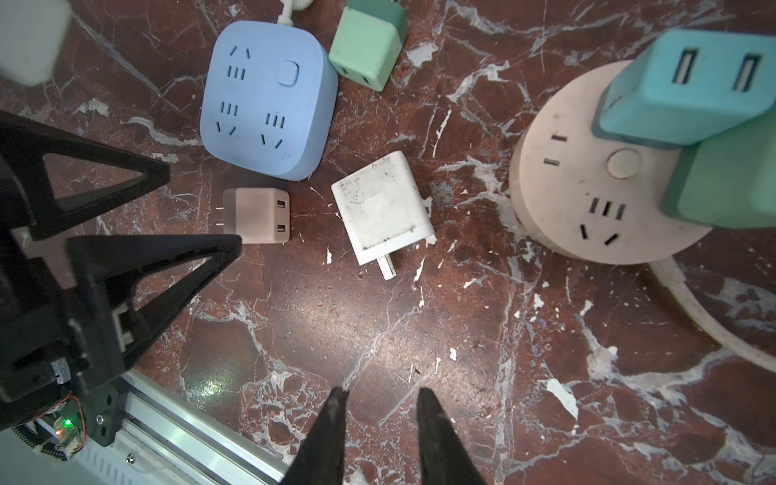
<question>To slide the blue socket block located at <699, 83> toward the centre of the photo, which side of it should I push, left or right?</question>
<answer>right</answer>
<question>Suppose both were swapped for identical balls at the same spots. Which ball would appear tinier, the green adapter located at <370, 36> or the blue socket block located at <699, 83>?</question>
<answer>the green adapter</answer>
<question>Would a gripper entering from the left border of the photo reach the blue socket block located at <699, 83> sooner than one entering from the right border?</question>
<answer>no</answer>
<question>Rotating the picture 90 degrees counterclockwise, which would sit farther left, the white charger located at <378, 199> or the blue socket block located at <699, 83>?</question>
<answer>the blue socket block</answer>
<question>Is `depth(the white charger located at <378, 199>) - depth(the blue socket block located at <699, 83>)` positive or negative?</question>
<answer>positive</answer>
